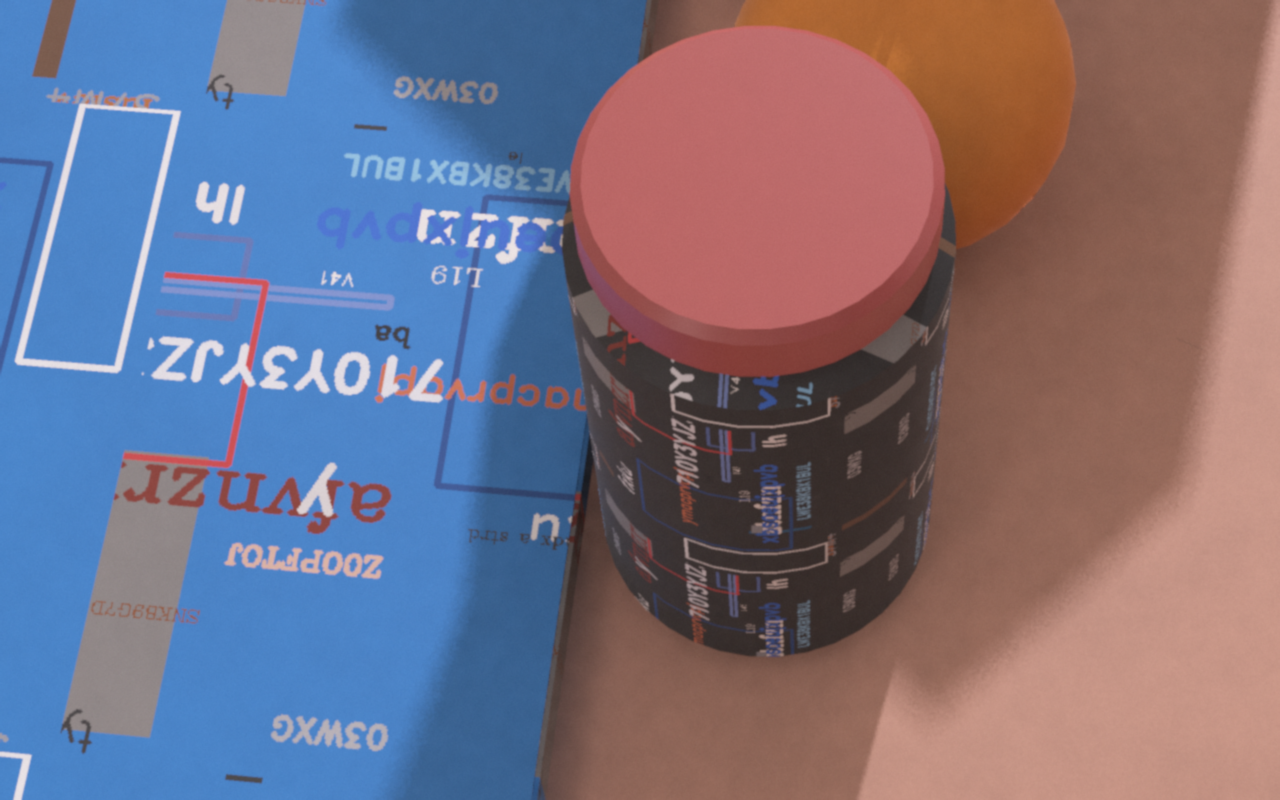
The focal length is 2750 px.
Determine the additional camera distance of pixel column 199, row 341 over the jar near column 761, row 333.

0.147 meters

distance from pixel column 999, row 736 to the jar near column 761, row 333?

0.146 meters

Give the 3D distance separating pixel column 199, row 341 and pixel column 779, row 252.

0.184 meters

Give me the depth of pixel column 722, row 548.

0.520 meters

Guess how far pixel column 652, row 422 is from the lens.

0.484 meters

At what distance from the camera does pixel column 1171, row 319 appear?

0.604 meters

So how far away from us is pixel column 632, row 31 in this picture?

0.629 meters

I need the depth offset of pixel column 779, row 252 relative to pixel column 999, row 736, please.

-0.104 meters

